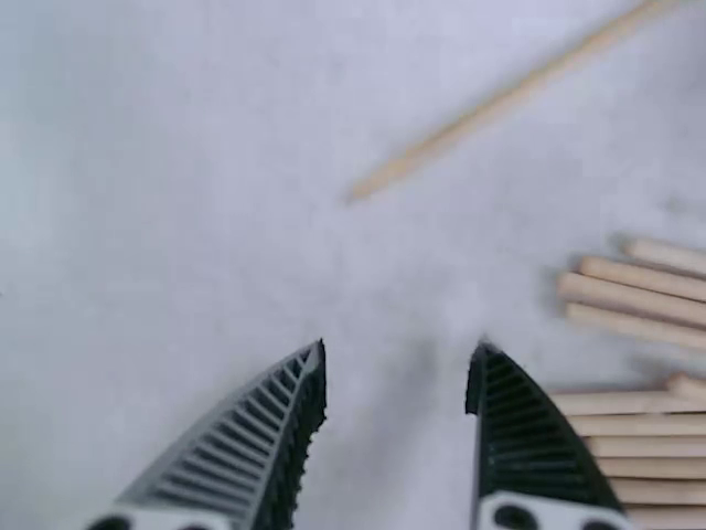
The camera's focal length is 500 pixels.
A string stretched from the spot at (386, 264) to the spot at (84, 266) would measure 9cm.
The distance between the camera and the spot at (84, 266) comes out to 15cm.
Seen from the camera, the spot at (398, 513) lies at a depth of 14cm.
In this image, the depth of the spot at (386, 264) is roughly 14cm.
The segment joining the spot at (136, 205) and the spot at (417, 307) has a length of 9cm.
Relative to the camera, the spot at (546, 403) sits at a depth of 10cm.
